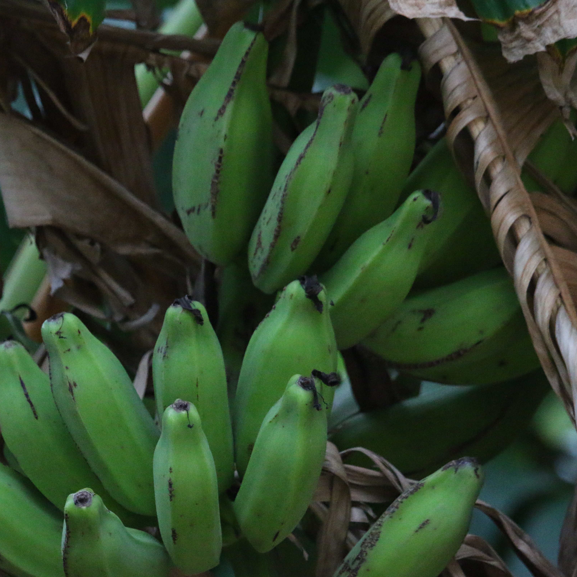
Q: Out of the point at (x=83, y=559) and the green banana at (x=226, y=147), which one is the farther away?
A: The green banana at (x=226, y=147).
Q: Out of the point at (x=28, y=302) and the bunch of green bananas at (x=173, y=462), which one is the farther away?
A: The point at (x=28, y=302).
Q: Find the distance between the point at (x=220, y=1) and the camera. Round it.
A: Approximately 96 centimeters.
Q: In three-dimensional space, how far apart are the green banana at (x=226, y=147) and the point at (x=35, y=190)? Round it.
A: Approximately 16 centimeters.
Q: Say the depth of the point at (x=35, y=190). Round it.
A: Approximately 90 centimeters.
